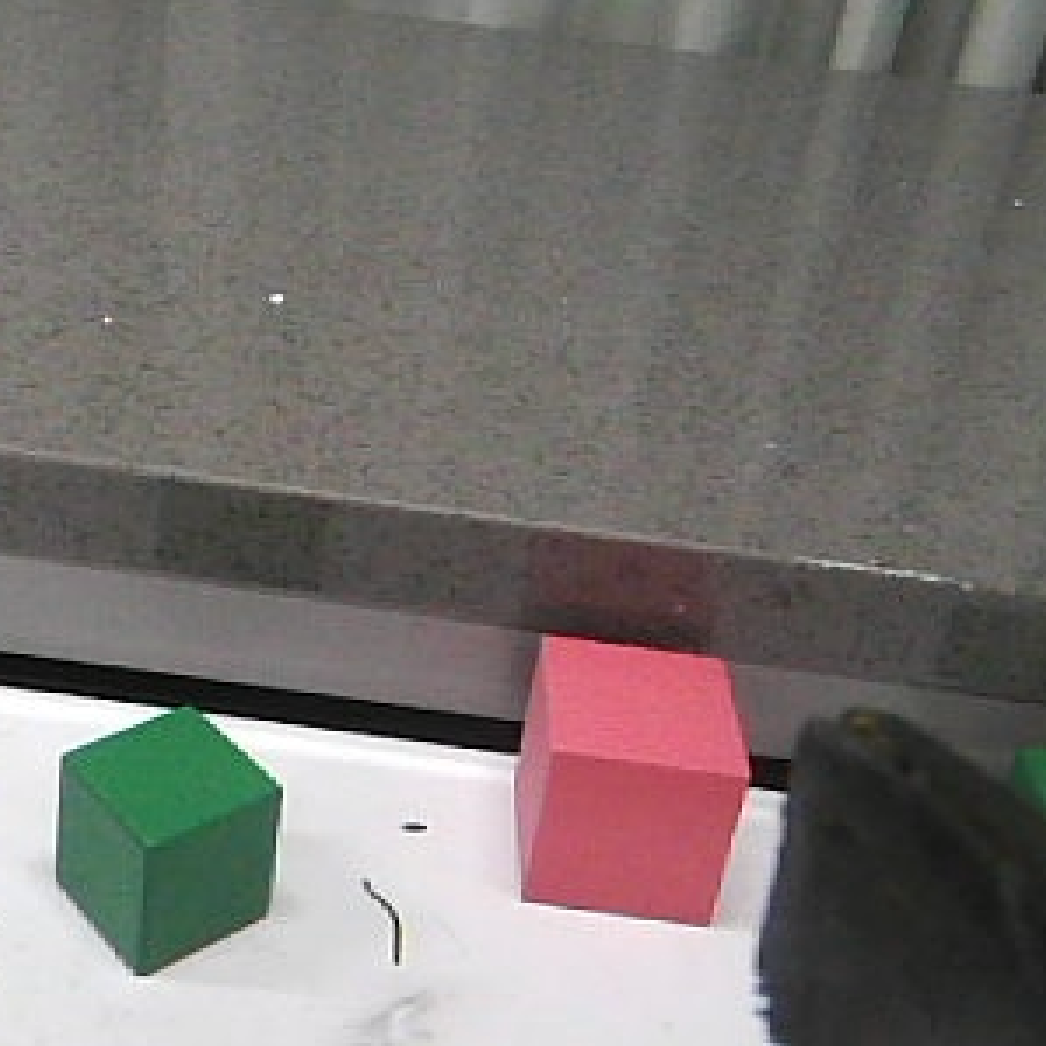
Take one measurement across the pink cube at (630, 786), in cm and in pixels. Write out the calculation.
Physical span ≈ 8.2 cm
Endpoints: (614, 912), (648, 652)
Span in pixels = sqrt((648 - 614)^2 + (912 - 652)^2) = 262 px
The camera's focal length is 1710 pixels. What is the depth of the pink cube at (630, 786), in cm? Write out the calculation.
Depth = focal length * physical span / span in pixels = 1710 * 8.2 / 262 = 53.5 cm
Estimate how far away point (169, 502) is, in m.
0.574
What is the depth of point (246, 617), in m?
0.594
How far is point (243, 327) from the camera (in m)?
0.676
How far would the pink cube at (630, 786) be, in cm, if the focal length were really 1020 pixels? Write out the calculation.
Depth = focal length * physical span / span in pixels = 1020 * 8.2 / 262 = 31.9 cm
